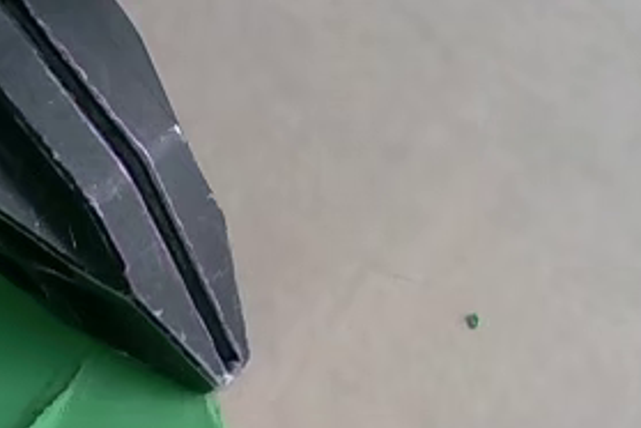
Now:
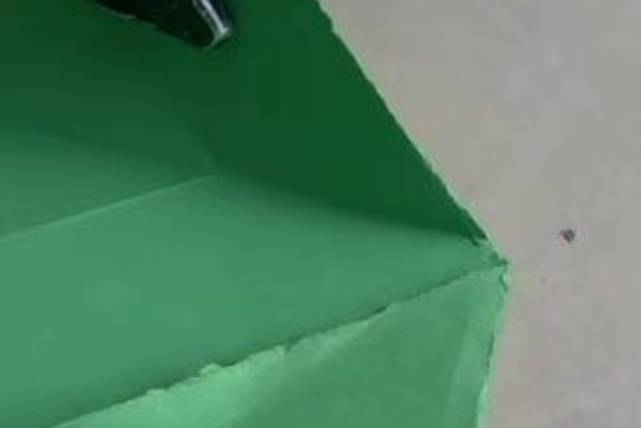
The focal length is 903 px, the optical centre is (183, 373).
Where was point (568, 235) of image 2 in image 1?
[471, 321]
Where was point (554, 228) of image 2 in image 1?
[457, 314]
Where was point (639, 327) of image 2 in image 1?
out of view
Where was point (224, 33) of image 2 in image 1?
moved
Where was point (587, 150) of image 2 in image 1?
[501, 223]
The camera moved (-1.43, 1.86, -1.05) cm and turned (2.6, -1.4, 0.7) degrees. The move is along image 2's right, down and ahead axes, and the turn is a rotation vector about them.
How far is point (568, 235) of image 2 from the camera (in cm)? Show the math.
Match in image 1: (471, 321)
Lens distortion: small
Corrected for the turn = (471, 321) rotated by (-2.6, 1.4, -0.7) degrees = (495, 358)
Parallax in y = 358 - 235 = 123 px
Pixels from centre = 358 - 373 = -15 px
Depth = (focal length * move down - pixels from centre * move ahead) / parallax = (903 * 1.86 - (-15) * (-1.05)) / 123 = (1679.58 - 15.75) / 123 = 1663.83 / 123 = 13.5 cm
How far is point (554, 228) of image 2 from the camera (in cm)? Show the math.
Match in image 1: (457, 314)
Lens distortion: small
Corrected for the turn = (457, 314) rotated by (-2.6, 1.4, -0.7) degrees = (480, 351)
Parallax in y = 351 - 228 = 123 px
Pixels from centre = 351 - 373 = -22 px
Depth = (focal length * move down - pixels from centre * move ahead) / parallax = (903 * 1.86 - (-22) * (-1.05)) / 123 = (1679.58 - 23.1) / 123 = 1656.48 / 123 = 13.5 cm
